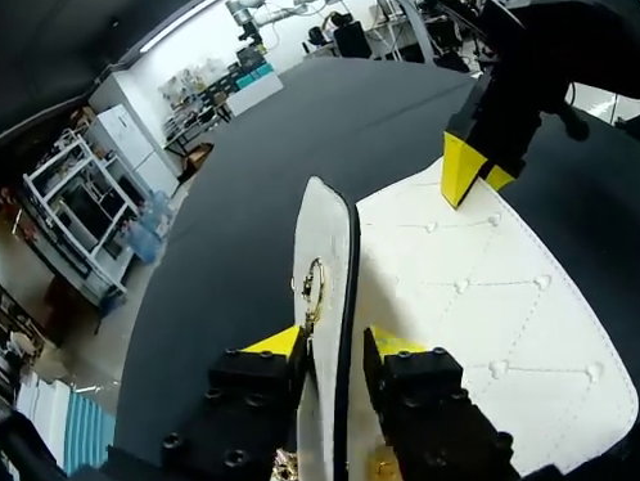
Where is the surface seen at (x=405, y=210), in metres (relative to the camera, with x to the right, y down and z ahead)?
(0.056, -0.020, 0.171)

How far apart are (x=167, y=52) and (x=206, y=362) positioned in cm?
573.7

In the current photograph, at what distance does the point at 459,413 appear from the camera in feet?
0.20

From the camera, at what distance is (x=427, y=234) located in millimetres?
149

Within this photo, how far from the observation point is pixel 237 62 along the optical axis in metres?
3.96

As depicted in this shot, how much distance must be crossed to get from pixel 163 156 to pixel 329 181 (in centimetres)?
508.9

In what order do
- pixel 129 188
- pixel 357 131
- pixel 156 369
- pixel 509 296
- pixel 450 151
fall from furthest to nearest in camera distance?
pixel 129 188 → pixel 357 131 → pixel 156 369 → pixel 450 151 → pixel 509 296

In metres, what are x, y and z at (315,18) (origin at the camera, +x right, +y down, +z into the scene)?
(-0.144, -4.026, 3.745)

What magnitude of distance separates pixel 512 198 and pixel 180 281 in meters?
0.41

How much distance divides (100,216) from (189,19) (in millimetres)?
3846

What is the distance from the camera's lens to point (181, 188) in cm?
434.0

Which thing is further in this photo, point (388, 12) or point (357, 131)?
point (388, 12)

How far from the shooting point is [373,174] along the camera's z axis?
0.30 metres

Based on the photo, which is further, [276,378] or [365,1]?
[365,1]

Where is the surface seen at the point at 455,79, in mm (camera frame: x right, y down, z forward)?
(253, -305, 402)

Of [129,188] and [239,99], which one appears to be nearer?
[239,99]

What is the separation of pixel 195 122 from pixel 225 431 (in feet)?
17.56

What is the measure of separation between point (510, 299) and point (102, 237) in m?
3.56

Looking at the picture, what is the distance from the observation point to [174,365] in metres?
0.24

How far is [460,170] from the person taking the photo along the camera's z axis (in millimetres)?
133

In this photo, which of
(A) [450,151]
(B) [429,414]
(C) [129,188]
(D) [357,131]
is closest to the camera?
(B) [429,414]

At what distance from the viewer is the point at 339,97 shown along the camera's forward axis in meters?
0.61

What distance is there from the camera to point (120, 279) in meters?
2.57
